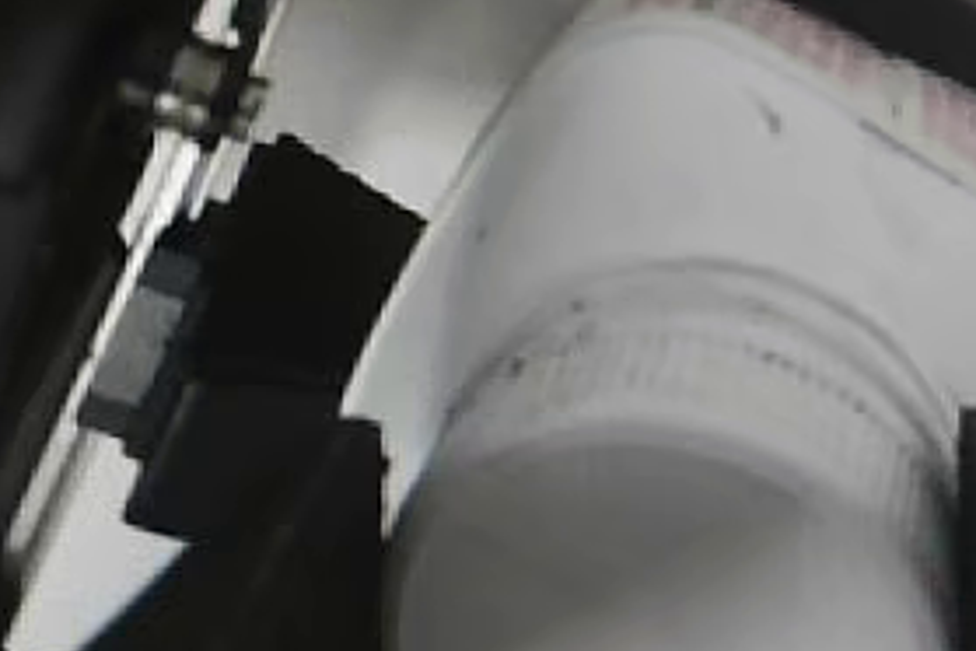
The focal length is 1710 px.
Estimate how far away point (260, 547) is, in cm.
9.6
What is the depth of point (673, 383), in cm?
10.6
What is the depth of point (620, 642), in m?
0.108
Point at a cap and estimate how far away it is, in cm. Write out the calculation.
Position in the image: (666, 635)
Endpoints: (393, 582), (946, 582)
Apparent span = 946 − 393 = 553 px
Actual span ≈ 3.5 cm
Distance from the camera = focal length × actual span / apparent span = 1710 × 3.5 / 553 = 10.8 cm
